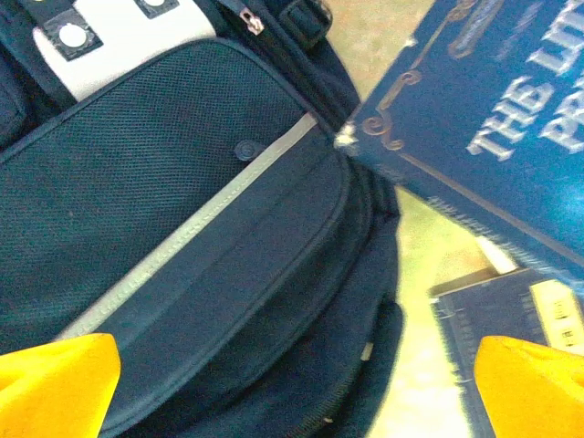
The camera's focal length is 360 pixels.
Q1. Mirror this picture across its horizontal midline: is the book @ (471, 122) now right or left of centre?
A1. right

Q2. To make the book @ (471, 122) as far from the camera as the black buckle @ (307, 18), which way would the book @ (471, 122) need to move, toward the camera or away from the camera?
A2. away from the camera

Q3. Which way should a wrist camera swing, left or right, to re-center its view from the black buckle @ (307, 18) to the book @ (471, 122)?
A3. right

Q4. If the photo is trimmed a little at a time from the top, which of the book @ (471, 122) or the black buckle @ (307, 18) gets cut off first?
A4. the black buckle

